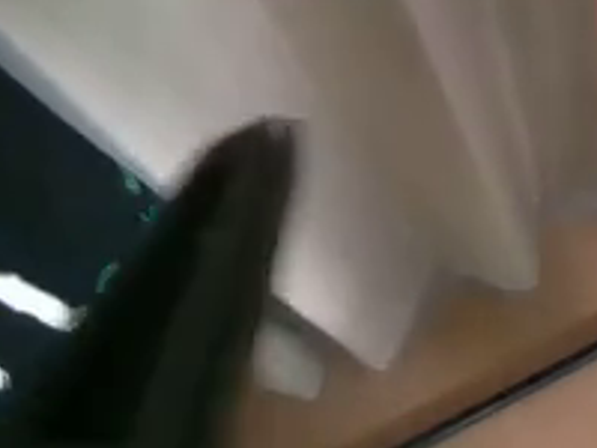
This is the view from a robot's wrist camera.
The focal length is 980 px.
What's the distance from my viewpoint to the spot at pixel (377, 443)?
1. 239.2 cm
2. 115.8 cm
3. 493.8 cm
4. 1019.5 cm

2

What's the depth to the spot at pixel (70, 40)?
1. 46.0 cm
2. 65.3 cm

1

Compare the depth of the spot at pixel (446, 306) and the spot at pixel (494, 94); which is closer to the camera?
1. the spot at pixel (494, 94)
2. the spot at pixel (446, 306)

1

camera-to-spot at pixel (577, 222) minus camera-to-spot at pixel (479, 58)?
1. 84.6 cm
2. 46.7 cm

2

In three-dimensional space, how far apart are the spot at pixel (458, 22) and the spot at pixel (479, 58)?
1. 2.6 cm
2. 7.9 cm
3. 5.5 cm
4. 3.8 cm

2

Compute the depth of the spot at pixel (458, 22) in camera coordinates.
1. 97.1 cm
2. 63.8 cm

2

